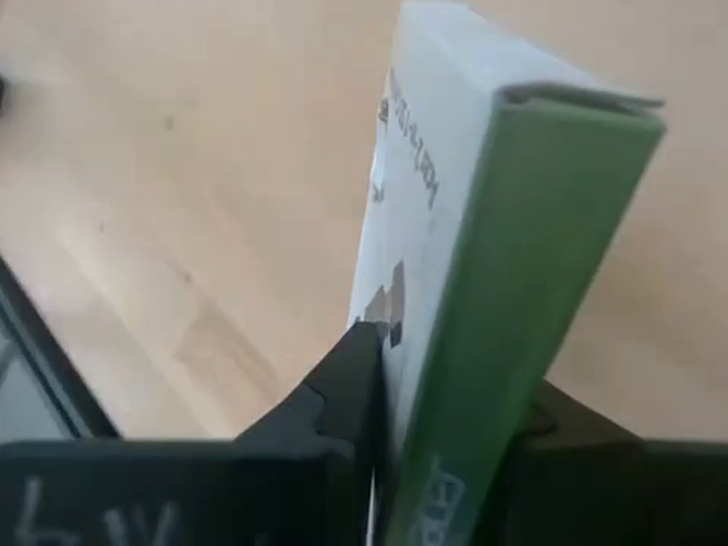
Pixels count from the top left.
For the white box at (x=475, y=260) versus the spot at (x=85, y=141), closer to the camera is the white box at (x=475, y=260).
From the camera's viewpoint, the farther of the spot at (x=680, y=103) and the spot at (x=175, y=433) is the spot at (x=175, y=433).
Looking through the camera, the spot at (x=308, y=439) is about 2.4 in away.
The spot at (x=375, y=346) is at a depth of 3.7 in.
